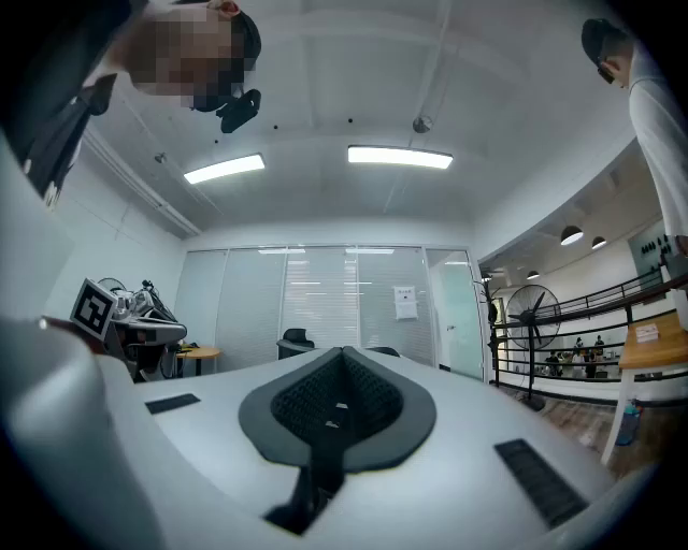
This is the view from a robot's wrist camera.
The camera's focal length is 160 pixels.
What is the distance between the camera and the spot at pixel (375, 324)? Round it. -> About 84 inches.
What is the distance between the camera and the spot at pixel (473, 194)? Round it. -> About 98 inches.
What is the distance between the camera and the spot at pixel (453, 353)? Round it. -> About 85 inches.
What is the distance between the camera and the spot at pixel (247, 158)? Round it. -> About 58 inches.
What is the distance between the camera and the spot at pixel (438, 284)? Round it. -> About 94 inches.
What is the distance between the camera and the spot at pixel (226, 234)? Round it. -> About 100 inches.
